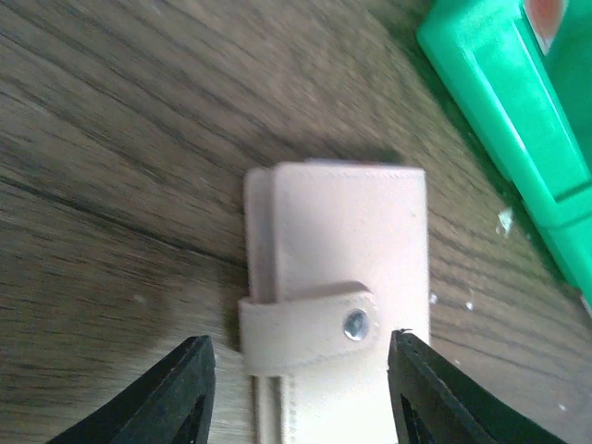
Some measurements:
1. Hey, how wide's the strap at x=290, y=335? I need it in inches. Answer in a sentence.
The strap at x=290, y=335 is roughly 0.8 inches across.
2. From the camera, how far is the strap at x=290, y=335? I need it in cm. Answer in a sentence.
Along the camera's viewing axis, the strap at x=290, y=335 is 10.8 centimetres out.
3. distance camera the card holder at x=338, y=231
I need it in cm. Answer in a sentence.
From the lens, the card holder at x=338, y=231 is about 11.9 centimetres away.
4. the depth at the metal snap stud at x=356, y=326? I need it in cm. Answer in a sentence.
From where the picture was taken, the metal snap stud at x=356, y=326 is about 11.8 centimetres away.
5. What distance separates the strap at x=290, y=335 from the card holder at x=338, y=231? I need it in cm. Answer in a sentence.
From the strap at x=290, y=335 to the card holder at x=338, y=231 it is 3.6 centimetres.
